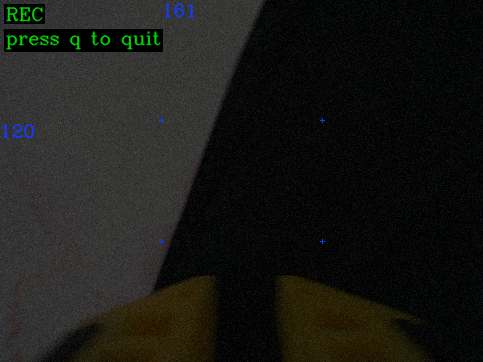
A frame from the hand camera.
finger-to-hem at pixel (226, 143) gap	2 inches
